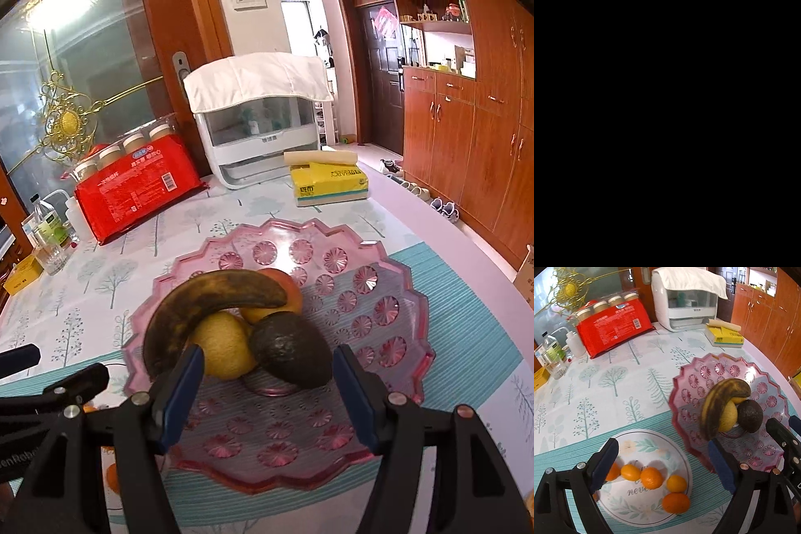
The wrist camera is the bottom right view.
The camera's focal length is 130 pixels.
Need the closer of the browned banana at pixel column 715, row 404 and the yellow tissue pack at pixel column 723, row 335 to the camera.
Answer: the browned banana
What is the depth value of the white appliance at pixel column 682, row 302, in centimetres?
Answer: 37.2 centimetres
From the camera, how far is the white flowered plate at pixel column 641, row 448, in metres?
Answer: 0.232 metres
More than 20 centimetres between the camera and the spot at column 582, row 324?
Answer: yes
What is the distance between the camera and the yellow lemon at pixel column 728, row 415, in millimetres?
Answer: 185 millimetres
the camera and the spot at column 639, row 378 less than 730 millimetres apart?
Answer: yes
